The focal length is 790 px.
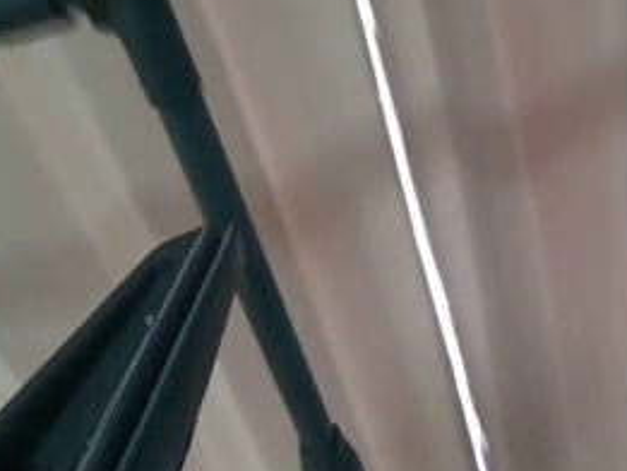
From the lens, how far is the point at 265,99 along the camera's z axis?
523 millimetres

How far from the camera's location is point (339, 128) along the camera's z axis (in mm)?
533

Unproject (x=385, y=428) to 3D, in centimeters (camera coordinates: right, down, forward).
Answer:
(6.5, 17.6, 70.1)

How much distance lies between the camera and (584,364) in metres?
0.693

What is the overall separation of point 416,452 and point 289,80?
38.0 cm

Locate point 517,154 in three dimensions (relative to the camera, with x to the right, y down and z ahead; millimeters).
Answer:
(152, -61, 572)

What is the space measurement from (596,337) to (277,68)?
0.376m

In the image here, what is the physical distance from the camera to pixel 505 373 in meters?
0.681

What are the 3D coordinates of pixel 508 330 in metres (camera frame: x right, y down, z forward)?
(0.168, 0.082, 0.656)

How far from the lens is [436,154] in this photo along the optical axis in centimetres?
55.1

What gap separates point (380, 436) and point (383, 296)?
167 millimetres

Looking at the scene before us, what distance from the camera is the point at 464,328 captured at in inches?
25.15

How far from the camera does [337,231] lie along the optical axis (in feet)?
1.905

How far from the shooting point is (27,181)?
1.804 ft

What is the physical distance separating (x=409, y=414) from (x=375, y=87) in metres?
0.310

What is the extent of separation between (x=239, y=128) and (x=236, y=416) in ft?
0.852

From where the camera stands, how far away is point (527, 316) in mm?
654

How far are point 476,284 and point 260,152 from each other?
206 mm
